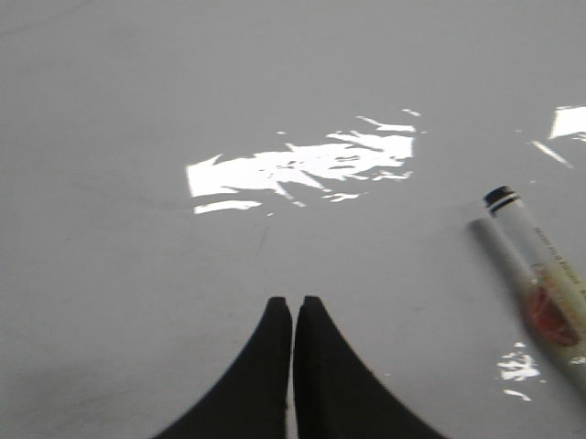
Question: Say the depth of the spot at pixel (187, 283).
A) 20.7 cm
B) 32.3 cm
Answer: A)

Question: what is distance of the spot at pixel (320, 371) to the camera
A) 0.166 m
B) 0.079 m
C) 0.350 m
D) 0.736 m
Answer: B)

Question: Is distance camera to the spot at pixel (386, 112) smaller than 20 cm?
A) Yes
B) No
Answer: B)

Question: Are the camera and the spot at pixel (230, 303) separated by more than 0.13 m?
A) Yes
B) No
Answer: A)

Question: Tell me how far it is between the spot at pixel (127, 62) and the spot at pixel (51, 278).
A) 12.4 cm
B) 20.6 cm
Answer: A)

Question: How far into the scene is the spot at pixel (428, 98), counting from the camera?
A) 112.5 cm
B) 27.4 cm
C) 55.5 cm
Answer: B)

